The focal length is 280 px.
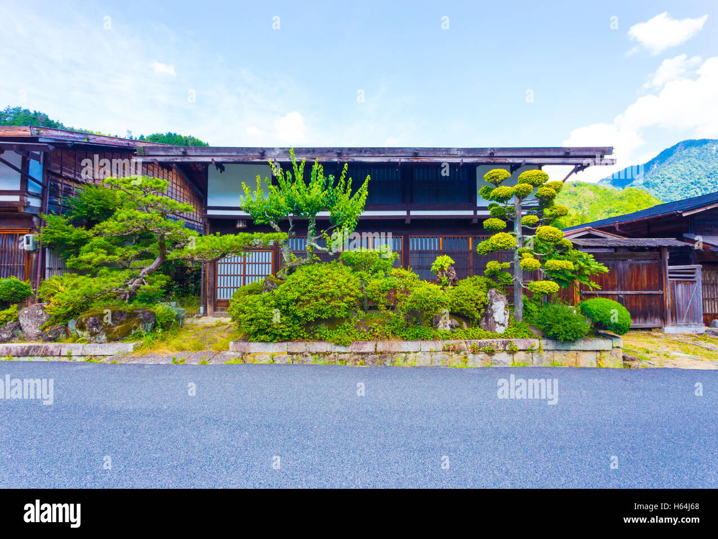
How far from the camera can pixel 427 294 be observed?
661 centimetres

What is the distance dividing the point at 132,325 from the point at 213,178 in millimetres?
5784

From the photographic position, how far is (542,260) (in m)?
8.12

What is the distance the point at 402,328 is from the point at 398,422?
310cm

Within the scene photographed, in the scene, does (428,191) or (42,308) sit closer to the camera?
(42,308)

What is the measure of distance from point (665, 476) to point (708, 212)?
45.0 feet

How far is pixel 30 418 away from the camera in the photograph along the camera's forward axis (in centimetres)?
397

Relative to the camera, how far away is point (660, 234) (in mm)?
11841

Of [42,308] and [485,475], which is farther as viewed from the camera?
[42,308]

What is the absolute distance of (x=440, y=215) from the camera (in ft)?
33.5

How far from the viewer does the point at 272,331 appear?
6540 mm

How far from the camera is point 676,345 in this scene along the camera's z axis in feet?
25.4

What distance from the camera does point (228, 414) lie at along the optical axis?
158 inches

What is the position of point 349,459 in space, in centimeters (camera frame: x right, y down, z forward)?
(-10, 198, 295)

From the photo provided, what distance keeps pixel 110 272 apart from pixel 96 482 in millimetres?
6856

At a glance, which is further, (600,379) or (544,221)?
(544,221)

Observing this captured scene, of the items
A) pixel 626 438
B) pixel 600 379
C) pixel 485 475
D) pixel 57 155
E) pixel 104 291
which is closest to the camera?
pixel 485 475

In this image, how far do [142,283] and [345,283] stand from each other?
561cm

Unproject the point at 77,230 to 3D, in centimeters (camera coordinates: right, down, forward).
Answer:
(-882, -122, 895)

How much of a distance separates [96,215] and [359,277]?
9.45m

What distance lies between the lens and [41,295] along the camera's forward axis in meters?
7.46

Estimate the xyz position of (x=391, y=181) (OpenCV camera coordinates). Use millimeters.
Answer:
(1208, -3295, 10518)

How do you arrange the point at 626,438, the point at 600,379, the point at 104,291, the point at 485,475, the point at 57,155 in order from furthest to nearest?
the point at 57,155
the point at 104,291
the point at 600,379
the point at 626,438
the point at 485,475
